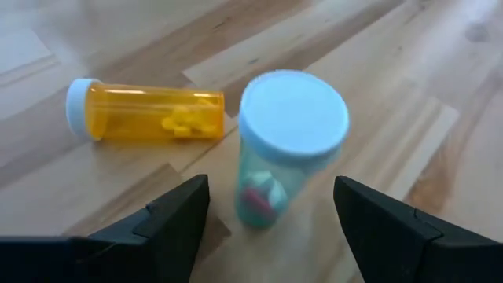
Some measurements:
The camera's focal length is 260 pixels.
Which side edge of the image is the yellow bottle at 118,112 not close to, left or right?

Right.

Which way should a virtual pan shift the view, right or left, so that the white cap at 81,85 drifts toward the centre?

Left.

Would packing the white cap at 81,85 away shrink the tally of items right of the gripper in the camera's view?

No.

